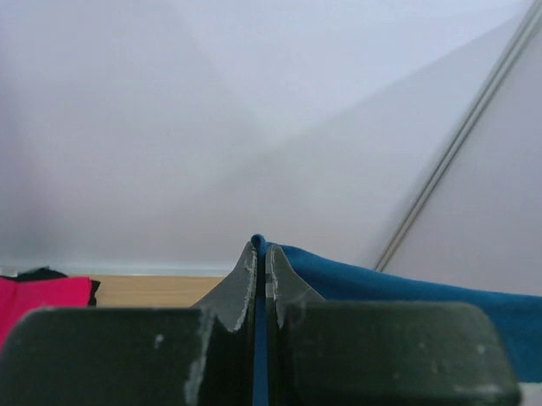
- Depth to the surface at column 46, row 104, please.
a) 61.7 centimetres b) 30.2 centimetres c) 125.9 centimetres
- a
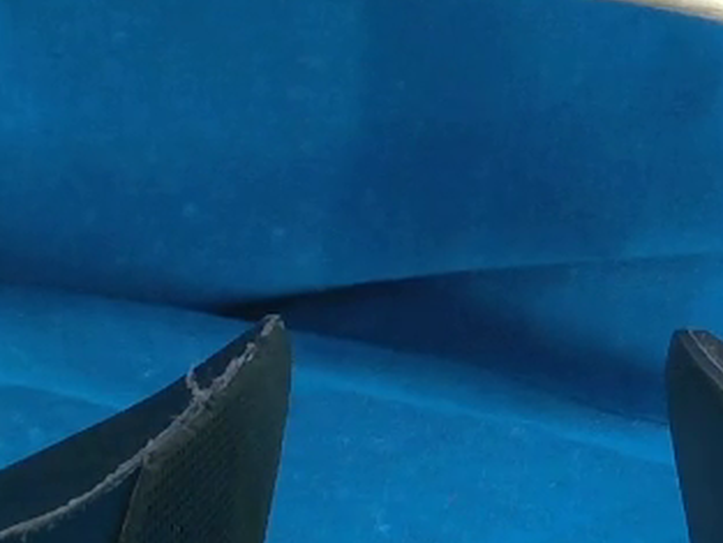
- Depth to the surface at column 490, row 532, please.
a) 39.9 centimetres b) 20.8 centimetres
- b
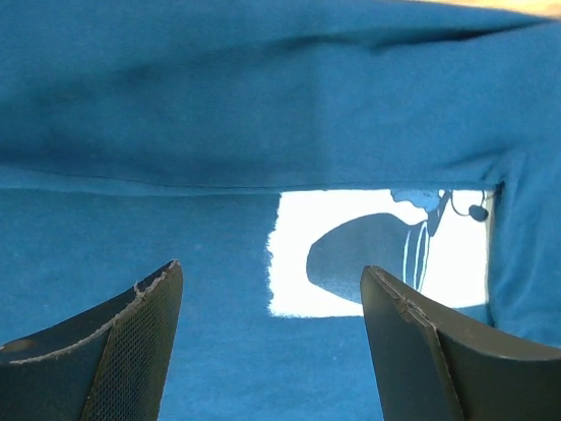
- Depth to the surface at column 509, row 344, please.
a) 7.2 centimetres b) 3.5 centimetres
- a
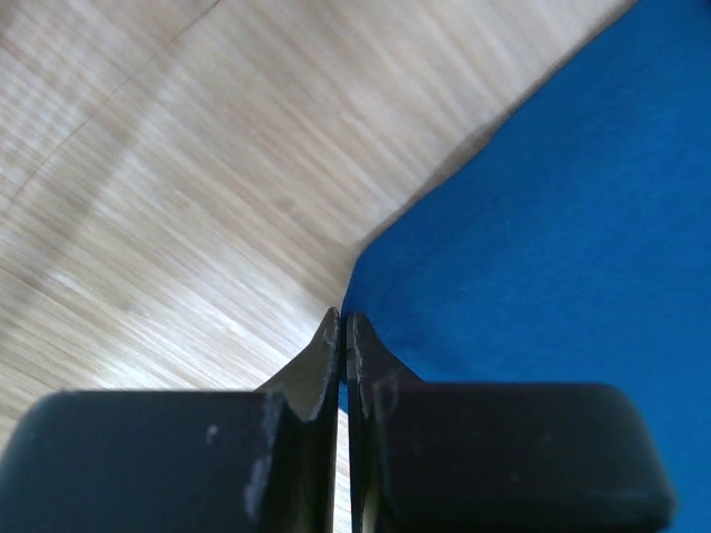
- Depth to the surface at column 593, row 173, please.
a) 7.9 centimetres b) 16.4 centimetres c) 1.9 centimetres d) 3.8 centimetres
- b
